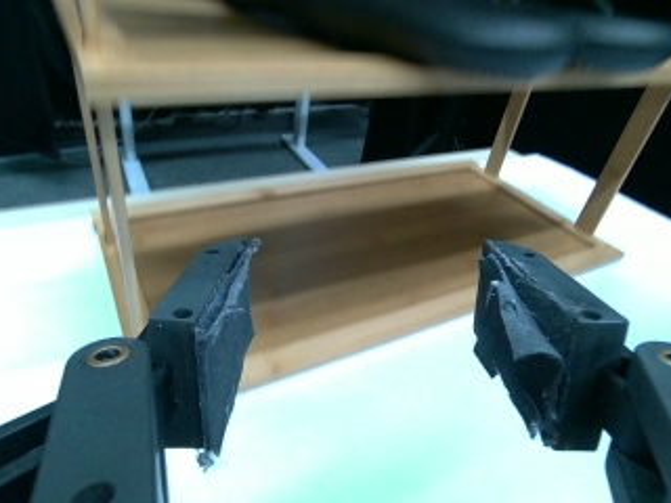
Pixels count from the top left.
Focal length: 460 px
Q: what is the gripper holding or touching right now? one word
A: Nothing
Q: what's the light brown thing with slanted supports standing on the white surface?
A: It's a wooden rack with two shelf levels.
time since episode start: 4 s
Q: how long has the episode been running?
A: 4 seconds
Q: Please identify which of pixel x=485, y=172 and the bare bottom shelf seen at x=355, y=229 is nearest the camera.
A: It's the bare bottom shelf seen at x=355, y=229.
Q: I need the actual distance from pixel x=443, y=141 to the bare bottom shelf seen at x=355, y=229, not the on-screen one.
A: It's about 136.6 centimetres.
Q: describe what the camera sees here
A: A black two-finger gripper with worn pads is open in front of a two-level wooden rack on a white table, with dark items on the upper level.
